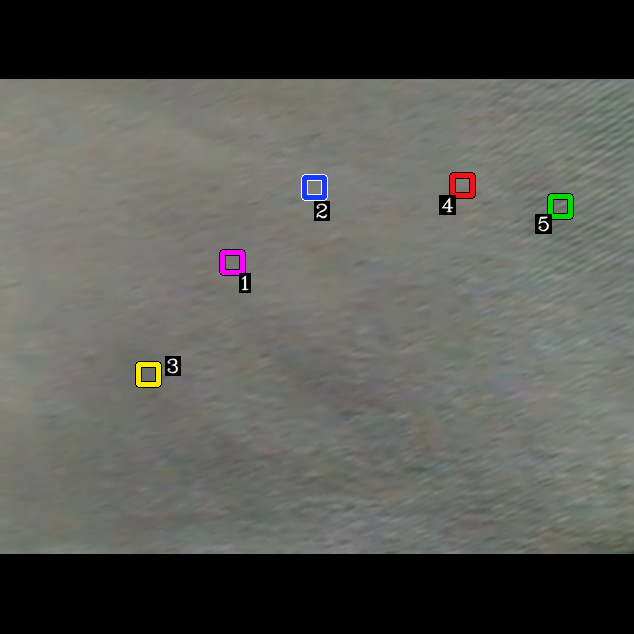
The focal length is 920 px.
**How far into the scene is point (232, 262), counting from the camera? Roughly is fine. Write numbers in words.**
Eleven centimetres

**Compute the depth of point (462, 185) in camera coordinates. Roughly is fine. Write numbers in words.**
Ten centimetres

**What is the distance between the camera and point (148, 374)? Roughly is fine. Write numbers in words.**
Twelve centimetres

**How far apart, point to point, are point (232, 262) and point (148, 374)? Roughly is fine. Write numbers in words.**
Two centimetres

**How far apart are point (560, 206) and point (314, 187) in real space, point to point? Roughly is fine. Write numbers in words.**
Three centimetres

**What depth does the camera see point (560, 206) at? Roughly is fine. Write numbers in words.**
Ten centimetres

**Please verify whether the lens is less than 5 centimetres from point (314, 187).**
No

